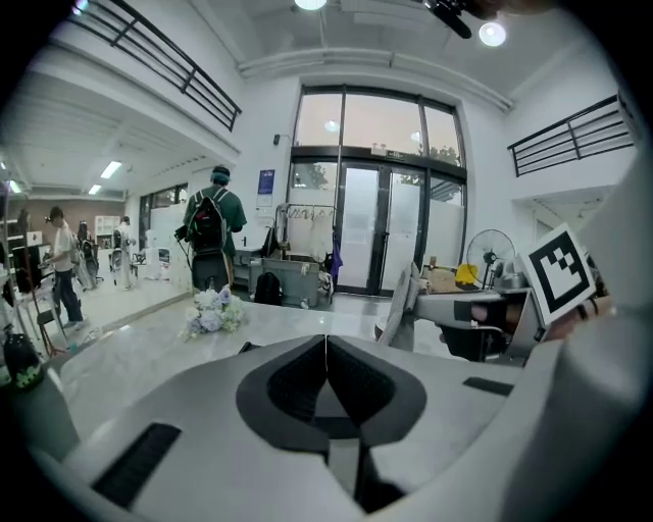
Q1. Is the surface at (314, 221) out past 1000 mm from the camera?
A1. yes

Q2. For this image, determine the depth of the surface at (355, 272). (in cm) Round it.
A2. 276

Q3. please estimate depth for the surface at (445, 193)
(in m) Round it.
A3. 2.34

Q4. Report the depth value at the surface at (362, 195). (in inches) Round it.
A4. 99

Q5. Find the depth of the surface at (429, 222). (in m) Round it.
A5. 2.46

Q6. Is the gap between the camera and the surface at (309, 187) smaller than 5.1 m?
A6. yes

